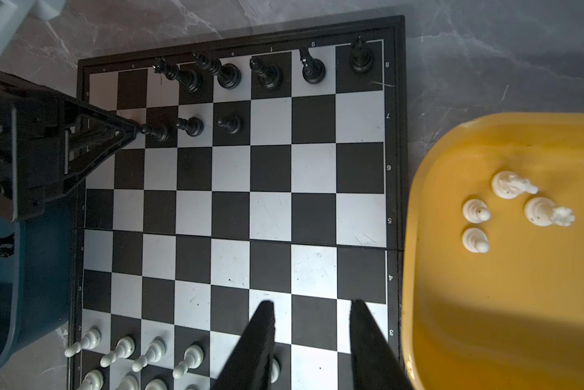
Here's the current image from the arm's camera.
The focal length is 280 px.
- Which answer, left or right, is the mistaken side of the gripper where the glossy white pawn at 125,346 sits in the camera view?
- Right.
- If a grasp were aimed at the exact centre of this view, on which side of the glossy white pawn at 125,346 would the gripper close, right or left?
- Right.
